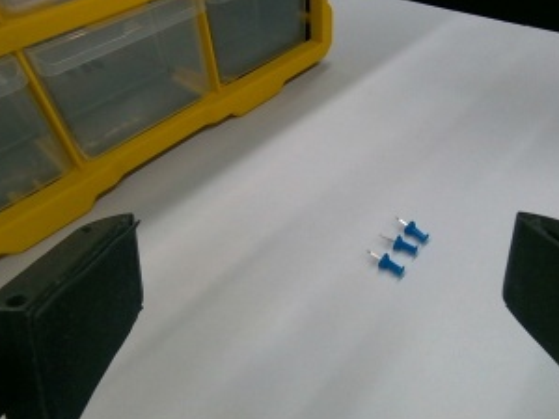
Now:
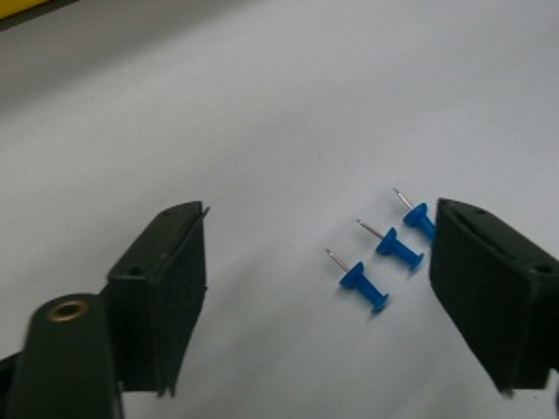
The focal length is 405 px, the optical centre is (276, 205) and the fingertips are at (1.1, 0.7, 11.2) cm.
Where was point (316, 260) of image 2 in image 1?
[362, 257]
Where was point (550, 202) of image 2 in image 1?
[481, 211]
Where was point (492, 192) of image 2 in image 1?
[449, 211]
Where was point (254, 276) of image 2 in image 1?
[332, 270]
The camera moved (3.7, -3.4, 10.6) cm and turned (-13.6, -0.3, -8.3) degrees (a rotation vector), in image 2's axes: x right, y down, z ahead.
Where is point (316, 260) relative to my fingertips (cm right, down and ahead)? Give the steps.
Match in image 1: (362, 257)
Lens distortion: small
Without the rotation = (362, 257) rotated by (13.6, 0.3, 8.3) degrees = (362, 173)
Disparity in y = 173 − 260 = -87 px
Pixels from centre = 173 − 205 = -32 px
Depth = (focal length × move down − pixels from centre × move ahead) ÷ disparity = (405 × (-3.4) − (-32) × 10.6) ÷ (-87) = (-1377 − (-339.2)) ÷ (-87) = -1037.8 ÷ (-87) = 11.9 cm
Right of the camera = (x − centre x) × depth ÷ focal length = (316 − 276) × 11.9 ÷ 405 = 1.2 cm
Down from the camera = (y − centre y) × depth ÷ focal length = (260 − 205) × 11.9 ÷ 405 = 1.6 cm
From the fingertips = (right, down, depth) − fingertips = (1.2, 1.6, 11.9) − (1.1, 0.7, 11.2) = (0.1, 0.9, 0.7) cm
Would the fingertips close on that exact spot? maybe
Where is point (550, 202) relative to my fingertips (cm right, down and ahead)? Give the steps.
Match in image 1: (481, 211)
Lens distortion: small
Without the rotation = (481, 211) rotated by (13.6, 0.3, 8.3) degrees = (491, 144)
Disparity in x = 491 − 550 = -59 px
Pixels from centre = 491 − 276 = 215 px
Depth = (focal length × move right − pixels from centre × move ahead) ÷ disparity = (405 × 3.7 − 215 × 10.6) ÷ (-59) = (1498.5 − 2279) ÷ (-59) = -780.5 ÷ (-59) = 13.2 cm
Right of the camera = (x − centre x) × depth ÷ focal length = (550 − 276) × 13.2 ÷ 405 = 8.9 cm
Down from the camera = (y − centre y) × depth ÷ focal length = (202 − 205) × 13.2 ÷ 405 = -0.1 cm
From the fingertips = (right, down, depth) − fingertips = (8.9, -0.1, 13.2) − (1.1, 0.7, 11.2) = (7.8, -0.8, 2.0) cm
Would the fingertips close on that exact spot? no
